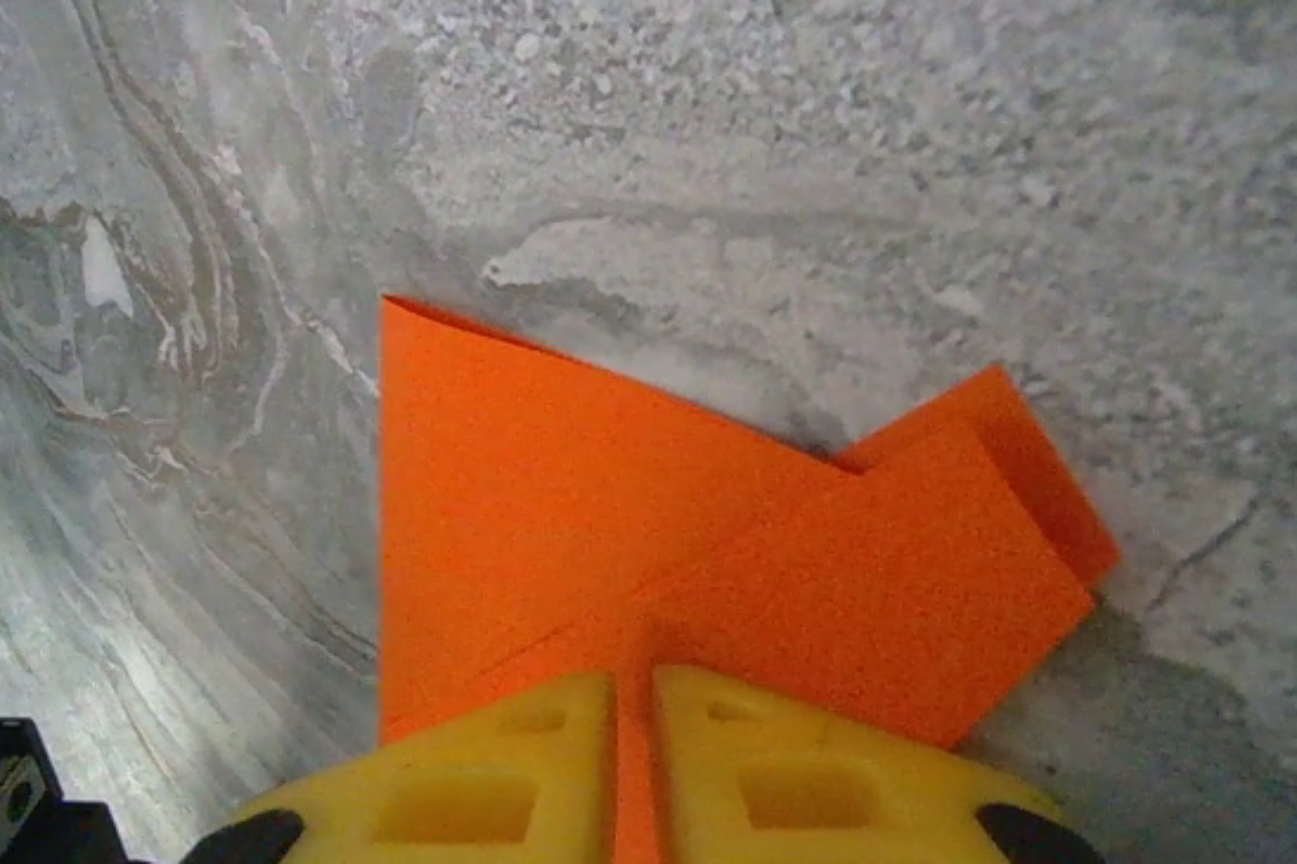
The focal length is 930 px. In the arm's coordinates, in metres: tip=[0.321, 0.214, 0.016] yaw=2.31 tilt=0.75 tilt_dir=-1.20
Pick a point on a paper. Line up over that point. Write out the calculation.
Paper: pixel (583, 503)
Going straight down, the gripper lands at: (662, 698)
Offset right in the image ≈ -0.007 m
Offset up in the image ≈ 0.020 m
Image right, in the arm's axes = (cos(yaw), sin(yaw)) = (cos(2.31), sin(2.31)) = (-0.674, 0.739)
Image up, in the arm's axes = (-sin(yaw), cos(yaw)) = (-0.739, -0.674)
Move = offset right × image right + offset up × image up = -0.007 × (-0.674, 0.739) + 0.020 × (-0.739, -0.674) = (-0.010, -0.019) m
Target = tip + move = (0.321, 0.214) + (-0.010, -0.019) = (0.311, 0.195) m
Distance to move = √((-0.010)² + (-0.019)²) = 0.021 m
Lined up already (within 0.02 m)? 0.021 ≥ 0.02, so no
